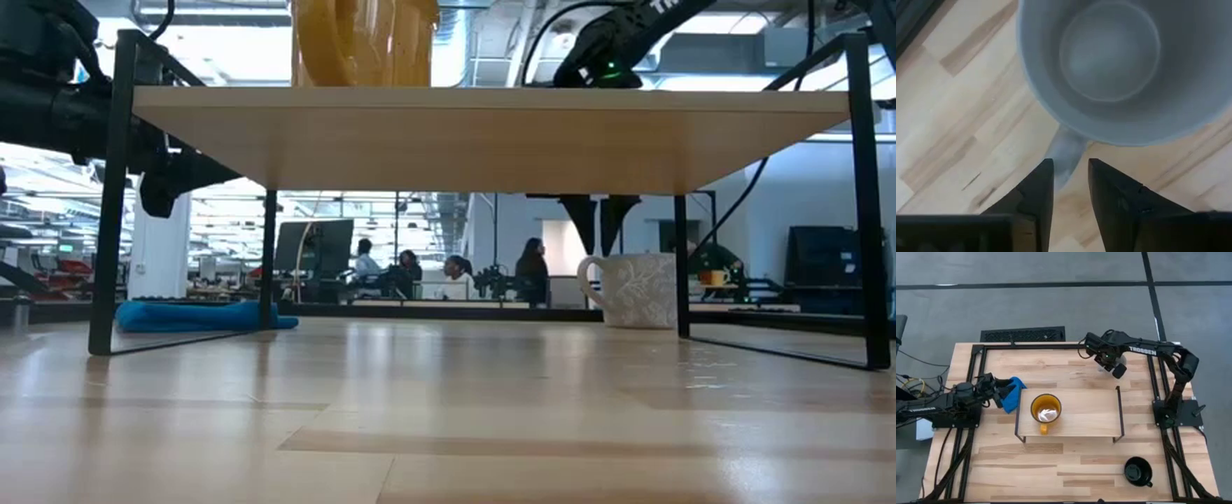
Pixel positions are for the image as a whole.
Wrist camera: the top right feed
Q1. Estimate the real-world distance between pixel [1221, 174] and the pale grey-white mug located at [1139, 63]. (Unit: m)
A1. 0.118 meters

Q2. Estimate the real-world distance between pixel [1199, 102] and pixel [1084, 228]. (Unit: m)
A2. 0.158 meters

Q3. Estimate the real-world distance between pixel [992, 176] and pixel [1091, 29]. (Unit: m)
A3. 0.157 meters

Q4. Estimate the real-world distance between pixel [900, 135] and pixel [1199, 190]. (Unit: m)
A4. 0.279 meters

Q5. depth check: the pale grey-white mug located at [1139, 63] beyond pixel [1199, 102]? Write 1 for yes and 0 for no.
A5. 1

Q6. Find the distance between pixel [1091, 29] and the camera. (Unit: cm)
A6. 18.2 centimeters

